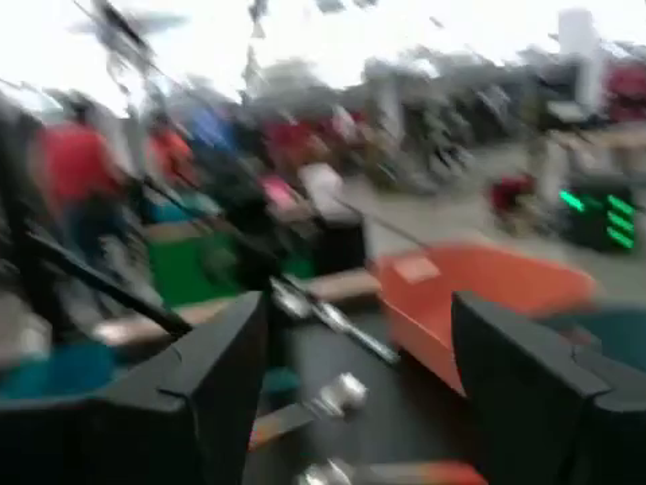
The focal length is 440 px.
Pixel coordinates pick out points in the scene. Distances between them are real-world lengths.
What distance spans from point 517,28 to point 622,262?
2371mm

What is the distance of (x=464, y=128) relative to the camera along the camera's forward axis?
171.56 inches

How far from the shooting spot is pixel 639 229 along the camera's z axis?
10.342 feet

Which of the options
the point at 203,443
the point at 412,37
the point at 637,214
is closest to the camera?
the point at 203,443

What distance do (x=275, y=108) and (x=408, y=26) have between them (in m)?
1.48

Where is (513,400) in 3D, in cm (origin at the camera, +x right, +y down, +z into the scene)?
(3.5, 2.9, 8.1)

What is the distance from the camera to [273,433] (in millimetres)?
490

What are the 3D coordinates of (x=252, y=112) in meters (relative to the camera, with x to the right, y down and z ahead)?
(-0.682, -1.249, 4.209)

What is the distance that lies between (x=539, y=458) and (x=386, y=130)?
14.970ft

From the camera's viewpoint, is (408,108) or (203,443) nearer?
(203,443)

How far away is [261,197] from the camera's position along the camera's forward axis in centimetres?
62.8

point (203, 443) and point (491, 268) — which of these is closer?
point (203, 443)

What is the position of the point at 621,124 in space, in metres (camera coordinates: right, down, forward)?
(2.467, -0.974, 3.609)

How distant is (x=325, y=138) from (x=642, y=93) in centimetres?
271.7

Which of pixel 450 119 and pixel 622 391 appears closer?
pixel 622 391

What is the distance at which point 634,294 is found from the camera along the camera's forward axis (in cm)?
246.8

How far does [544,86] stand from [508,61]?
20.16 inches

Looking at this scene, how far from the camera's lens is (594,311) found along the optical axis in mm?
414

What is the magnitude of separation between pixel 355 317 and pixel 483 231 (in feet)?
9.95

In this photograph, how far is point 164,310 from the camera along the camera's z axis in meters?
0.80

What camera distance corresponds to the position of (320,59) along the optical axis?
4.19 m

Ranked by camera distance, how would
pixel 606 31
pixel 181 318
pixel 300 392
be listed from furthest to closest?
pixel 606 31, pixel 181 318, pixel 300 392

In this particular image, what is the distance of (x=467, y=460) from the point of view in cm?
40.9
